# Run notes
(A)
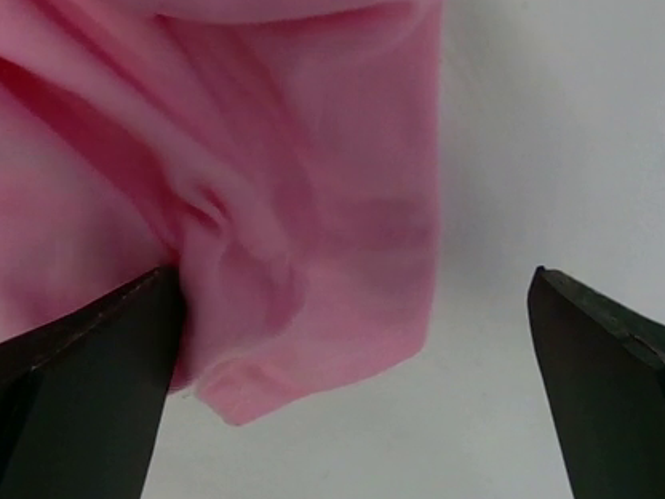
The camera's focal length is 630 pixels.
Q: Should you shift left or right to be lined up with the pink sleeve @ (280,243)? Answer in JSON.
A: {"estimate": "left"}
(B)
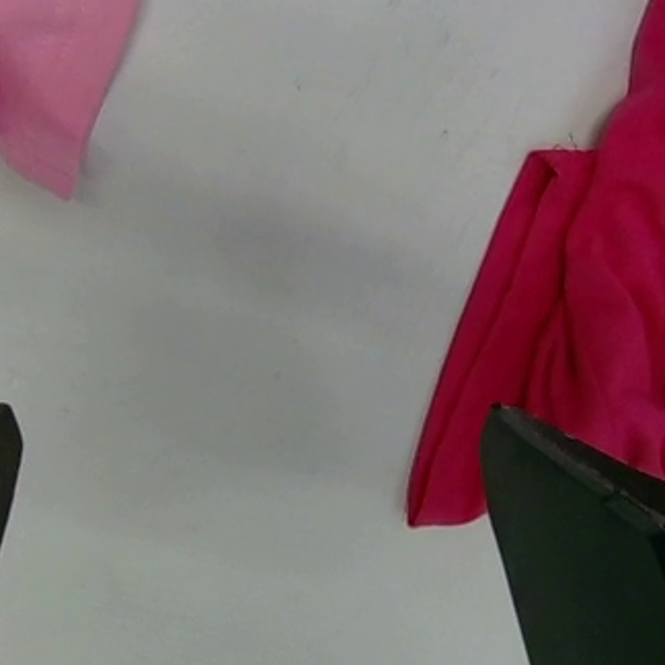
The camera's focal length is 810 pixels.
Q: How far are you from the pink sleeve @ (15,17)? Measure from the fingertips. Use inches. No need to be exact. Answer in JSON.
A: {"estimate_in": 6}
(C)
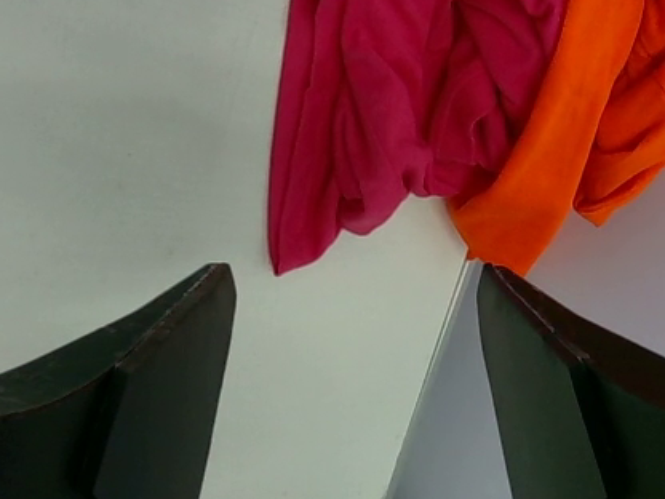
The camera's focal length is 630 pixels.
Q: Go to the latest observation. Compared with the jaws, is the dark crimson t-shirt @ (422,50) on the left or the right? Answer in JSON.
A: {"estimate": "right"}
